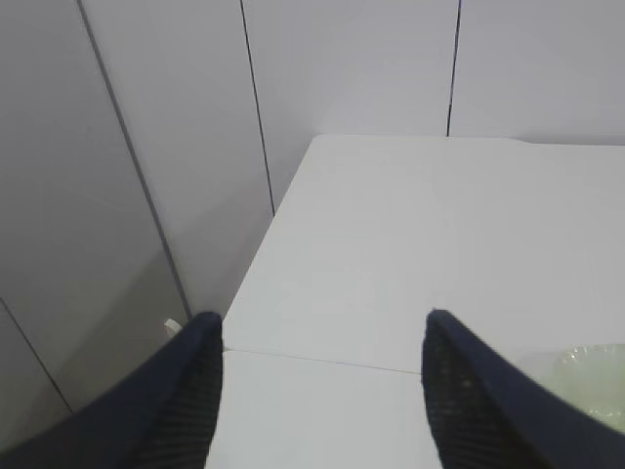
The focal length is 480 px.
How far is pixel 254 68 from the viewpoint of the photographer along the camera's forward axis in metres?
1.004

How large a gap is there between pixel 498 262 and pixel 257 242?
0.740m

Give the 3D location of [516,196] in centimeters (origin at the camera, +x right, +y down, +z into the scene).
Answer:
(33.8, -3.5, 80.4)

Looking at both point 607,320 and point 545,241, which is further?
point 545,241

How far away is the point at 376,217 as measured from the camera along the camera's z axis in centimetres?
78.0

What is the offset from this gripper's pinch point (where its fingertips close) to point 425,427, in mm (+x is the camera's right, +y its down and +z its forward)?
(106, 171, 348)

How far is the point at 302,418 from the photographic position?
48.6 cm

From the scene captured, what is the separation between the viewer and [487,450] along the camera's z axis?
3.17 inches

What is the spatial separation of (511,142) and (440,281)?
18.27 inches

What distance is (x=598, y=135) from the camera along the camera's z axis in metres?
0.948

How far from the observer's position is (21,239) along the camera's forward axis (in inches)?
37.26

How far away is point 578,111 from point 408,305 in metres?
0.593

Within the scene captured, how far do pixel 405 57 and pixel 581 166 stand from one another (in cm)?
37.8

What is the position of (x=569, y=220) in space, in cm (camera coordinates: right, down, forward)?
(39.2, 0.3, 74.0)

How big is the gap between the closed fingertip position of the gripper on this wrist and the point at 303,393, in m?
0.420

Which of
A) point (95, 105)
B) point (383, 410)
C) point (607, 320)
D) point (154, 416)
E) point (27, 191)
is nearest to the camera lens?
point (154, 416)

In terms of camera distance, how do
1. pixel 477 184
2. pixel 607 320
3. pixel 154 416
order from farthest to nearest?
pixel 477 184, pixel 607 320, pixel 154 416

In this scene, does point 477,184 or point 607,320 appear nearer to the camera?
point 607,320

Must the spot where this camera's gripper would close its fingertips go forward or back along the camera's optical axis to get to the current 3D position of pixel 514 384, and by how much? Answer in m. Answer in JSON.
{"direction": "back", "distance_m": 0.037}

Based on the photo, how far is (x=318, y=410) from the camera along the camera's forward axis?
0.492 meters

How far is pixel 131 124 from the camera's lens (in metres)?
1.147

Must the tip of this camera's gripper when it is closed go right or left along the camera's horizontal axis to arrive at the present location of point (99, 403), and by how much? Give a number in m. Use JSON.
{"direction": "left", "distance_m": 0.037}

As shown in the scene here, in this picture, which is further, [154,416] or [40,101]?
[40,101]

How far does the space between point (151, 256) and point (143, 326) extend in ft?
0.637

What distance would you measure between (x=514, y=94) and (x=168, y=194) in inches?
33.31

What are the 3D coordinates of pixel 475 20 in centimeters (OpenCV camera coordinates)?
(29.0, -35.5, 86.9)

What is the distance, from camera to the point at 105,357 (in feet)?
3.948
